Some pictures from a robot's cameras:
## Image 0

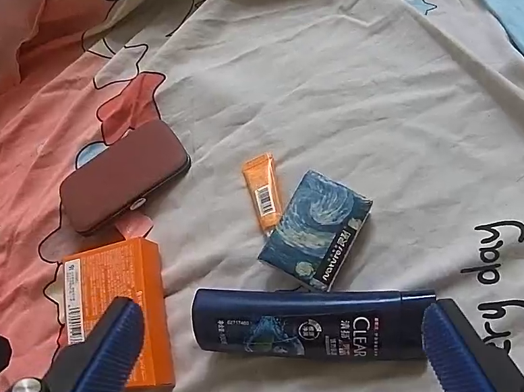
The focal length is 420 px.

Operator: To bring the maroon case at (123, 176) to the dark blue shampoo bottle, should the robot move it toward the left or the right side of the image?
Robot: right
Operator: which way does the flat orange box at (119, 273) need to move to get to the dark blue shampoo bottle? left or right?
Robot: right
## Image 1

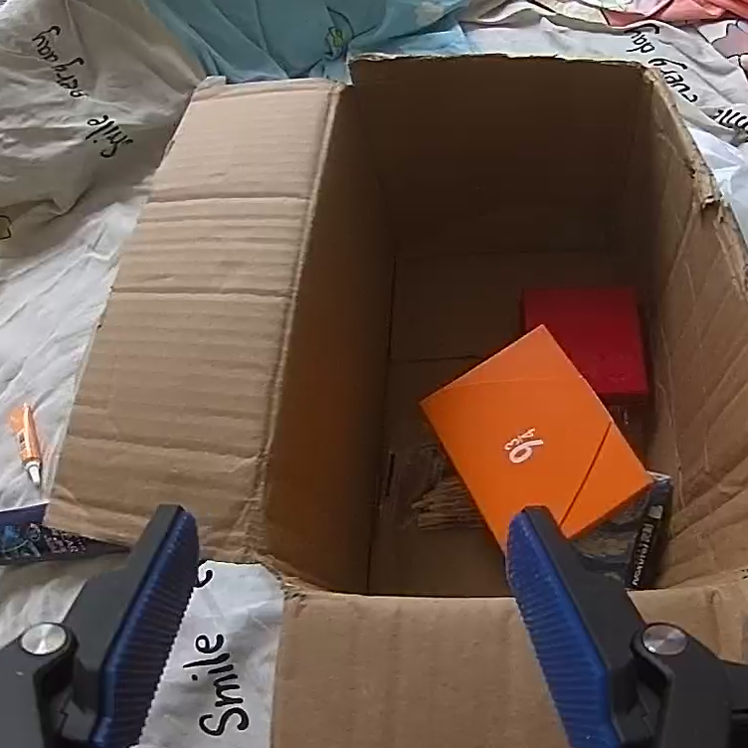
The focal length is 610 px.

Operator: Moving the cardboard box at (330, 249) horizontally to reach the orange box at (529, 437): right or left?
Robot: right
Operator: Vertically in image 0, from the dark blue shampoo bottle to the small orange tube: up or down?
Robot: up
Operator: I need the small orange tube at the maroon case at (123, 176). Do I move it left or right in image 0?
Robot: left
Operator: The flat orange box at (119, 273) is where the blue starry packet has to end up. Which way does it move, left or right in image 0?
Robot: left
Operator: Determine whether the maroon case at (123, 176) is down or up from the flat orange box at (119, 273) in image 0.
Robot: up
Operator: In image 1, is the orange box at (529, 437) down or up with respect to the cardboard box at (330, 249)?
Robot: down
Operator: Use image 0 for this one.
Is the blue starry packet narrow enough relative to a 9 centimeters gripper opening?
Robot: yes
